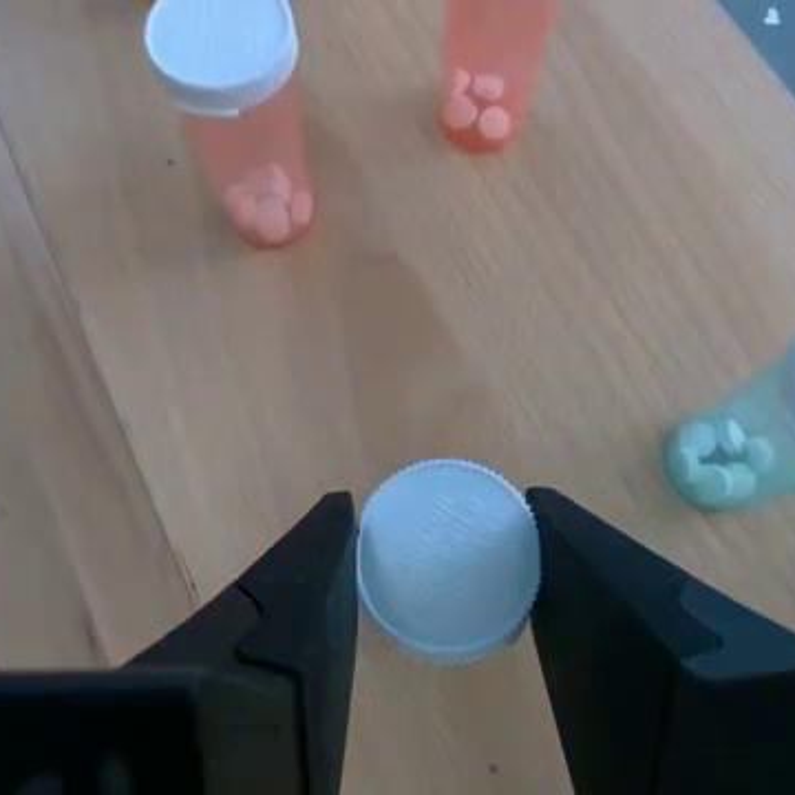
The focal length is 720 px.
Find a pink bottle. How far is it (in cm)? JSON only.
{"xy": [482, 107], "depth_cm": 18.0}
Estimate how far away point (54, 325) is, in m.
0.332
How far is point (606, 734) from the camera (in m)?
0.073
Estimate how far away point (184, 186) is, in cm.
18.5
